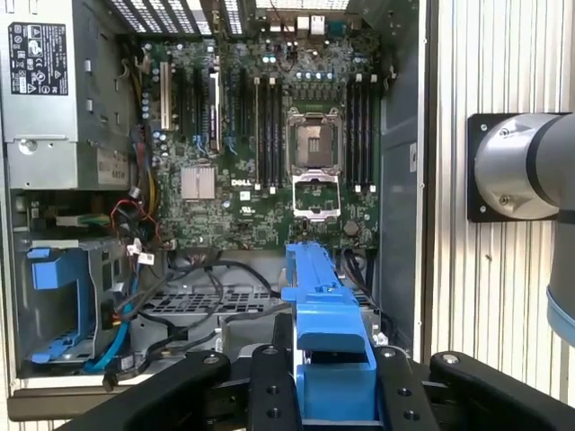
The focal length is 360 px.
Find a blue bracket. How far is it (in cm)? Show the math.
Pixel: (334, 391)
Endpoints: (296, 337), (364, 327)
Span in the image = sqrt((364 - 296)^2 + (337 - 327)^2) = 69 px
Real span ≈ 2.0 cm
Distance from the camera = focal length * real span / span in the image = 360 * 2.0 / 69 = 10.4 cm
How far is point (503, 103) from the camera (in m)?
0.529
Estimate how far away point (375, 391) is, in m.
0.098
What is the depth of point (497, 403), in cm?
9.3
